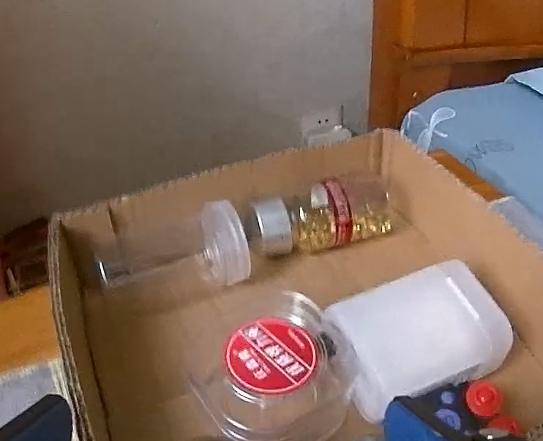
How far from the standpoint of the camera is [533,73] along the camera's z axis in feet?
2.70

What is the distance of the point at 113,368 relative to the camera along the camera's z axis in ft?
0.98

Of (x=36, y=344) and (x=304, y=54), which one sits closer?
(x=36, y=344)

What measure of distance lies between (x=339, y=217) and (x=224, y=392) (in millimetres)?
159

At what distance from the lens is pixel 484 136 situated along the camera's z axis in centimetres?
73.3

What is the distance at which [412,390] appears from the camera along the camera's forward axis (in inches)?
9.64

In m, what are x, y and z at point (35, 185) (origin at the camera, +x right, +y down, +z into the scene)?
(-0.399, -0.066, 0.869)

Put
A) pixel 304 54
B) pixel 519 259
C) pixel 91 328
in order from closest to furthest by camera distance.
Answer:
pixel 519 259 < pixel 91 328 < pixel 304 54

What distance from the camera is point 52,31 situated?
29.34 inches

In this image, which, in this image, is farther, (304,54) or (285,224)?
(304,54)

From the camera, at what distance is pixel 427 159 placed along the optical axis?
0.36 metres

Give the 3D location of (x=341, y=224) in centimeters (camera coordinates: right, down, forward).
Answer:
(4.6, 0.2, 35.9)

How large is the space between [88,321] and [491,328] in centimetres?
23.9

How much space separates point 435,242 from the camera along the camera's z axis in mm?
375

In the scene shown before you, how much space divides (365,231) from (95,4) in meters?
0.60

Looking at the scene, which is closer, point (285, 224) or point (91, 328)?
point (91, 328)

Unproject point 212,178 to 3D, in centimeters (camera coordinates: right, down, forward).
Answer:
(-3.8, -2.8, 35.5)

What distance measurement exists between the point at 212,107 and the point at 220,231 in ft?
2.10

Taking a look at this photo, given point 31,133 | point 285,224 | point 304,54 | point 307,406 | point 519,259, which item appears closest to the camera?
point 307,406

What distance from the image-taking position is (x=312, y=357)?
0.25m

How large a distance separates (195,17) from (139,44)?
0.10 meters

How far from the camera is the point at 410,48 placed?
77.5cm

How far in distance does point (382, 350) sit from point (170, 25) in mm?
710
